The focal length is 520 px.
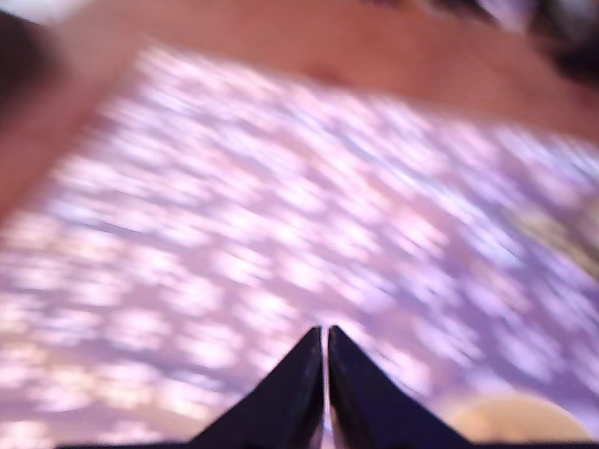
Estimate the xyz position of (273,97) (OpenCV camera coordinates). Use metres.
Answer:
(-0.025, -0.125, 0.512)

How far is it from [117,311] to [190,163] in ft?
0.511

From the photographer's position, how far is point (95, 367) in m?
0.332

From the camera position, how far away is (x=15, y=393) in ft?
1.064

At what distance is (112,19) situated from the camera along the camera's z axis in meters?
0.621

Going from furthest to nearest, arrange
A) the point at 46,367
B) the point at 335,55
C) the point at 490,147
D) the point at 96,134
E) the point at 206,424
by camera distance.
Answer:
the point at 335,55 > the point at 96,134 > the point at 490,147 > the point at 46,367 > the point at 206,424

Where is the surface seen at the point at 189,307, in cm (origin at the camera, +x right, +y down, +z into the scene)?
(-7.6, 5.8, 36.0)

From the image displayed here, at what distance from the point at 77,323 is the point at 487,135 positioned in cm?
36.2

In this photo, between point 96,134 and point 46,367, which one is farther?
point 96,134

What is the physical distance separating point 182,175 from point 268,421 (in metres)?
0.388

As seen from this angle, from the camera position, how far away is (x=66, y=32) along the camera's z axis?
1.983 feet

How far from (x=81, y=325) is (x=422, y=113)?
0.338 m

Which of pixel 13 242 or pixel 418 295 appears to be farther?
pixel 13 242

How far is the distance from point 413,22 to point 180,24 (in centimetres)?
26.9

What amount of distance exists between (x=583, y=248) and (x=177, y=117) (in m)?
0.364

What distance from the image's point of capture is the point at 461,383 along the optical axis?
0.307m

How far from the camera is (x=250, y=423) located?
0.085m

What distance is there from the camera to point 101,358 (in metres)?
0.336

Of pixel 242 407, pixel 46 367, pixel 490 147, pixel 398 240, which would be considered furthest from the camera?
pixel 490 147

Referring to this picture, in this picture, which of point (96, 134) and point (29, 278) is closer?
point (29, 278)

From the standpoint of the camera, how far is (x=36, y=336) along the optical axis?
351mm

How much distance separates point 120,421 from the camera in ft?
1.005

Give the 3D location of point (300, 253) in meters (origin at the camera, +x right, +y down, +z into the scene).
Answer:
(0.000, 0.021, 0.385)
